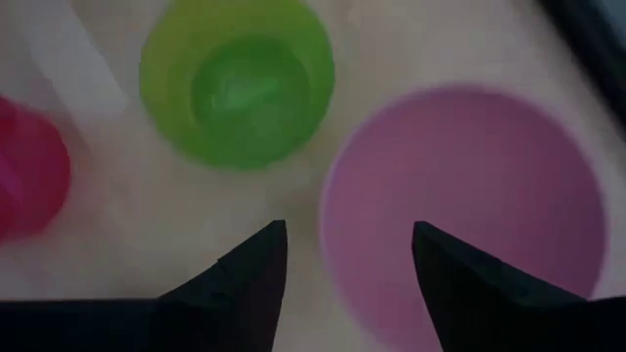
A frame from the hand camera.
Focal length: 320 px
If this photo were flipped left-to-right, on which side would the pink bowl located at (469, 204) appear, right or left?

Left.

Should someone behind the camera, looking the same way, grab the pink bowl located at (469, 204) with their left or right hand to avoid reaching across their body?

Right.

